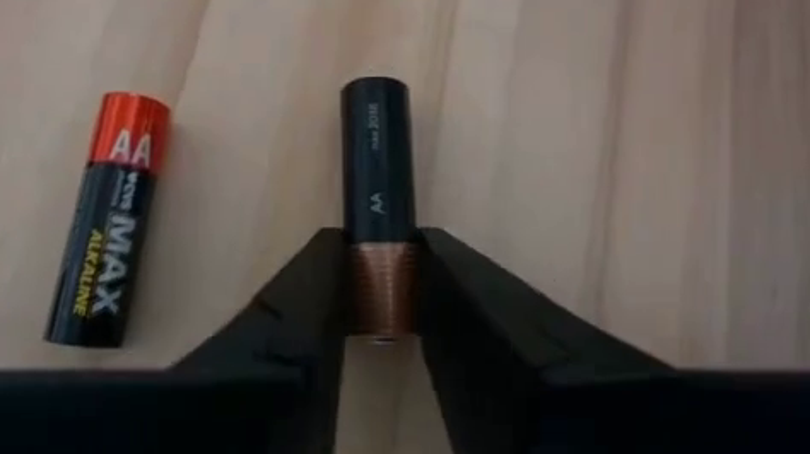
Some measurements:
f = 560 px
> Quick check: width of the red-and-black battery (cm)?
1.2
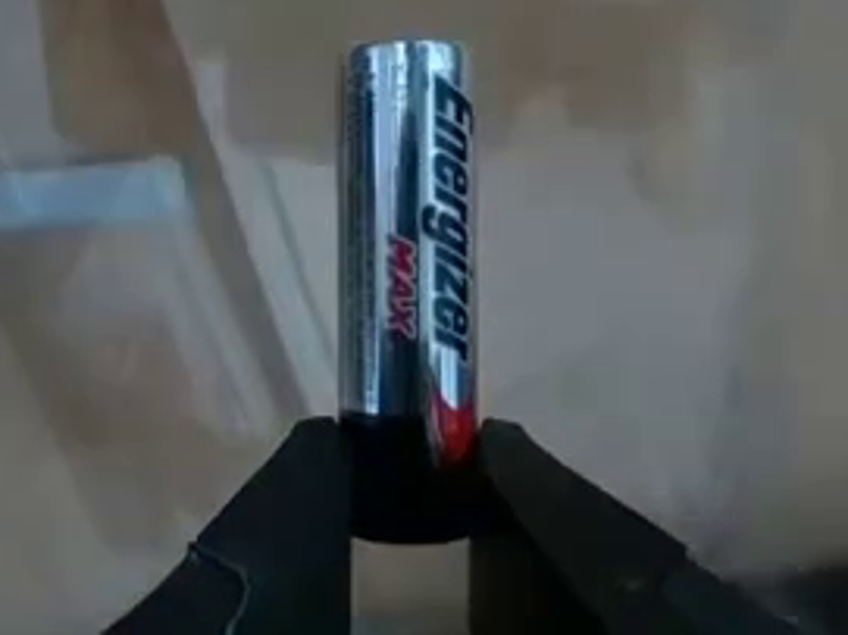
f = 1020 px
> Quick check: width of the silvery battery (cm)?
1.3
